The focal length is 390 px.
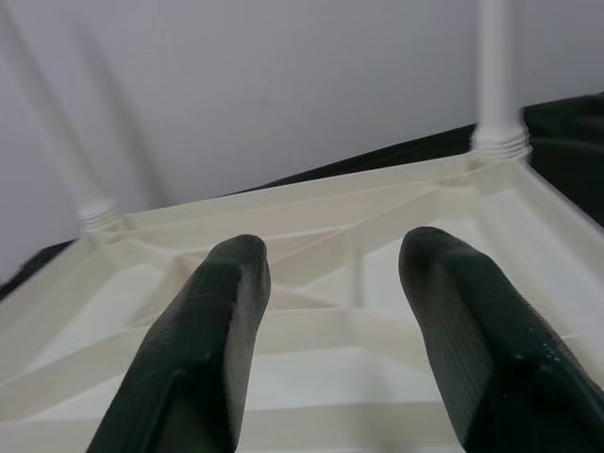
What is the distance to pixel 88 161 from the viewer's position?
0.46m

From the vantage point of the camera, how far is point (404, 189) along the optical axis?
15.12 inches

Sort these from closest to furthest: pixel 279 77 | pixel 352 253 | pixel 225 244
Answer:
pixel 225 244 < pixel 352 253 < pixel 279 77

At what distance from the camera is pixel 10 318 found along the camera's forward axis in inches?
13.26

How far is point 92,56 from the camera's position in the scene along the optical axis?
0.52 metres

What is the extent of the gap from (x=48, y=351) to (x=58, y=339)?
1.5cm

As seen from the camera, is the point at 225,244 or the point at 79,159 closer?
the point at 225,244

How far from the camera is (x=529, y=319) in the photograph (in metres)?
0.06

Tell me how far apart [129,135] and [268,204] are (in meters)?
0.29

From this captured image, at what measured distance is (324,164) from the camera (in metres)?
0.64

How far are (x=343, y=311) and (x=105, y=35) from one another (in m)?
0.50

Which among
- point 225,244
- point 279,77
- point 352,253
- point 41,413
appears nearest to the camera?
point 225,244

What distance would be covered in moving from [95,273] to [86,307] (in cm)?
5.3

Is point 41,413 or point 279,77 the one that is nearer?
point 41,413

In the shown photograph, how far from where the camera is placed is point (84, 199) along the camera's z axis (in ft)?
1.49

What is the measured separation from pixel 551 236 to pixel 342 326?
17.0 cm

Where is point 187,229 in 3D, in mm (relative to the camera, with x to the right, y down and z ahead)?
(-135, 5, 439)

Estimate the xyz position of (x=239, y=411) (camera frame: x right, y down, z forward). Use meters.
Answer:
(-0.012, 0.034, 0.069)

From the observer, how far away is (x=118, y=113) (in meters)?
0.56

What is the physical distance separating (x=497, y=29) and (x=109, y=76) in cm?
49.0

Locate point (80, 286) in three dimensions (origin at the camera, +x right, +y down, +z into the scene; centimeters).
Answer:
(-22.5, 6.1, 38.3)

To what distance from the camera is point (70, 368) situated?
26.4 cm

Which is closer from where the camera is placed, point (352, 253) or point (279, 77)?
point (352, 253)
